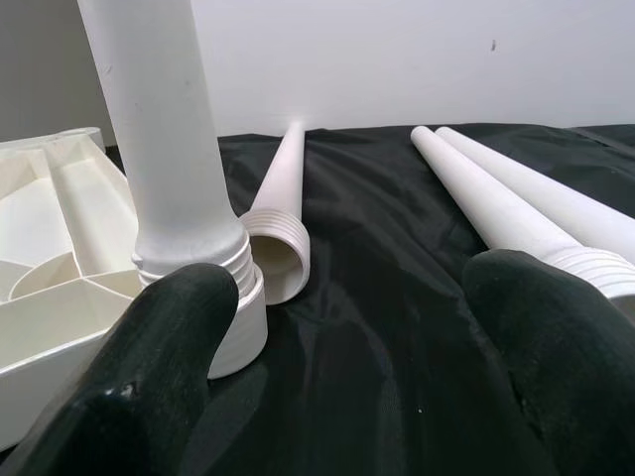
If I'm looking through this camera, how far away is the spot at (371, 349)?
Roughly 8.0 in
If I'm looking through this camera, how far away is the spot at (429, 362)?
Roughly 7.4 in
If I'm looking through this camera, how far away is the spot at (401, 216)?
Roughly 14.0 in
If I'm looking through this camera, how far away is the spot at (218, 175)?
Roughly 7.3 in
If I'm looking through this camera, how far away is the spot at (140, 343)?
Roughly 2.5 in
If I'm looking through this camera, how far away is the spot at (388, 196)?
Roughly 15.5 in
